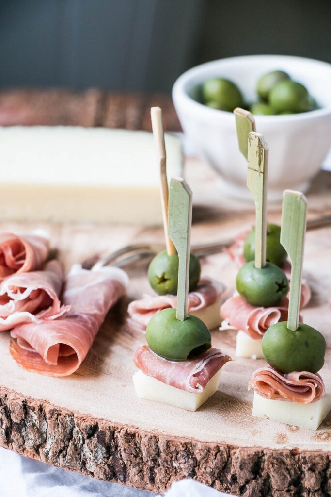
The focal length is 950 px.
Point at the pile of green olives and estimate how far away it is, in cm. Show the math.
Pixel: (266, 91)
Endpoints: (201, 93), (314, 100)
Size in the image = sqrt((314 - 201)^2 + (100 - 93)^2) = 113 px
True size ≈ 6.0 cm
Depth = focal length * true size / size in the image = 950 * 6.0 / 113 = 50.4 cm
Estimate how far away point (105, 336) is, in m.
0.40
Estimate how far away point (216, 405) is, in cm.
35.9
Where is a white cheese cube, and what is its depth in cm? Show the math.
Pixel: (172, 393)
Endpoints: (135, 388), (211, 395)
Size in the image = sqrt((211 - 135)^2 + (395 - 388)^2) = 76 px
True size ≈ 2.9 cm
Depth = focal length * true size / size in the image = 950 * 2.9 / 76 = 36.2 cm
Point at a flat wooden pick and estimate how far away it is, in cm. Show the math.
Pixel: (162, 171)
Endpoints: (155, 107), (170, 255)
Size in the image = sqrt((170 - 155)^2 + (255 - 107)^2) = 149 px
True size ≈ 5.8 cm
Depth = focal length * true size / size in the image = 950 * 5.8 / 149 = 37.0 cm
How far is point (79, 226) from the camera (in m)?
0.51
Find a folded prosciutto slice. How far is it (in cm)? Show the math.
Pixel: (71, 326)
Endpoints: (28, 370), (118, 268)
Size in the image = sqrt((118 - 28)^2 + (370 - 268)^2) = 136 px
True size ≈ 5.5 cm
Depth = focal length * true size / size in the image = 950 * 5.5 / 136 = 38.4 cm
